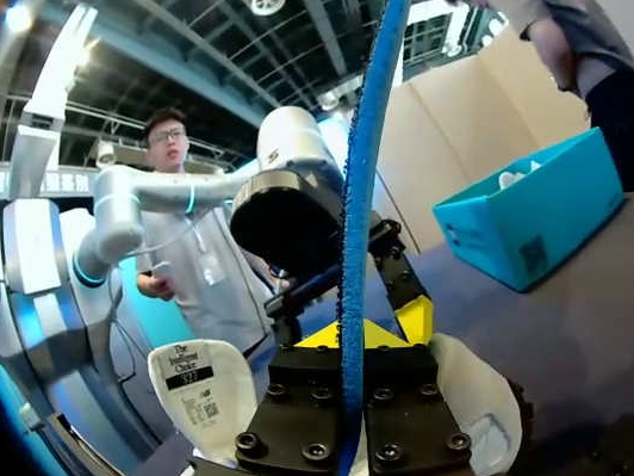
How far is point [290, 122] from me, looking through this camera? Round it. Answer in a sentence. The distance between the lens and point [290, 122] is 0.30 m.
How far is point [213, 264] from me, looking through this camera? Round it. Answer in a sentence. The distance between the lens and point [213, 264] is 0.81 m.
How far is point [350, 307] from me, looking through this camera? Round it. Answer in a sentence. The distance between the lens and point [350, 307] is 0.07 m.
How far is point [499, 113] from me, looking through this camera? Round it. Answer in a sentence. The distance between the lens and point [499, 113] is 1.50 m.
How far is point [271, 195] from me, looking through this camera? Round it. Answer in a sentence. The distance between the lens and point [271, 195] is 0.16 m.
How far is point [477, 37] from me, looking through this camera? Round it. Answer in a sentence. The distance between the lens and point [477, 37] is 3.43 m.
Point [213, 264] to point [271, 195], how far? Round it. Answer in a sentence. Point [271, 195] lies at a distance from point [213, 264] of about 0.73 m.
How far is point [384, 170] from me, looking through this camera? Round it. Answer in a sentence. From where the picture was taken, point [384, 170] is about 1.92 m away.
